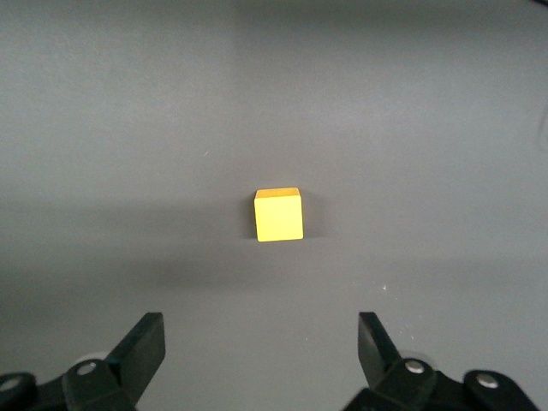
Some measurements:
* **pixel (184, 88) range from camera:** 37.7 centimetres
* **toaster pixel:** not in view
* **depth of pixel (328, 324):** 44.8 centimetres
